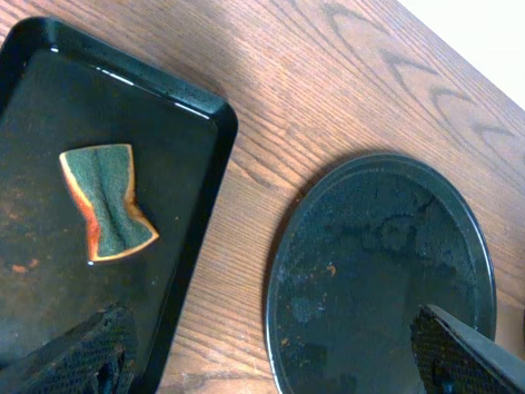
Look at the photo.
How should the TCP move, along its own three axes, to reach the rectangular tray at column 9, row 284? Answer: left by 20.3 centimetres; down by 11.0 centimetres; forward by 14.4 centimetres
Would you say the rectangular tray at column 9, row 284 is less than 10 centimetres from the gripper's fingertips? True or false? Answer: false
